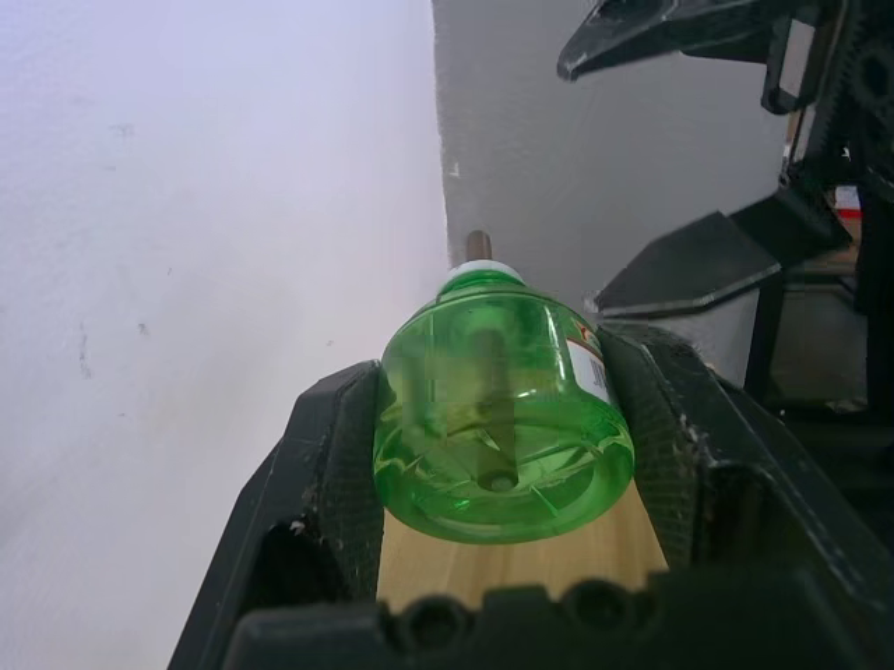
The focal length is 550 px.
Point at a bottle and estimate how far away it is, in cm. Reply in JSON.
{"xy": [504, 445], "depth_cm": 8.7}
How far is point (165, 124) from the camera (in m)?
0.25
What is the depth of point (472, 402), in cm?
8.4
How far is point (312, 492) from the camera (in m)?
0.07
